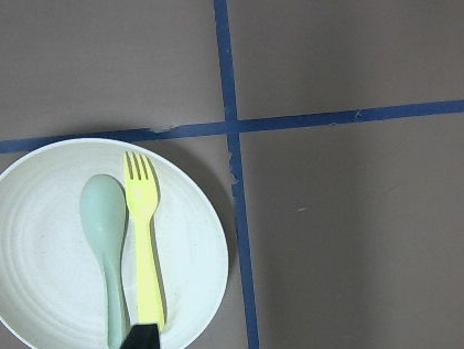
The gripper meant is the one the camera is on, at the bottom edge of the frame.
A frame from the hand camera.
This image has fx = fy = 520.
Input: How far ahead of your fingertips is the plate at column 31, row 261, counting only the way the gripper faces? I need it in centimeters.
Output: 26.3 cm.
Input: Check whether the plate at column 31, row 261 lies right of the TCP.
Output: No.
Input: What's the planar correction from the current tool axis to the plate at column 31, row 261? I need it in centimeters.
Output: Left: 22.4 cm; down: 6.0 cm.
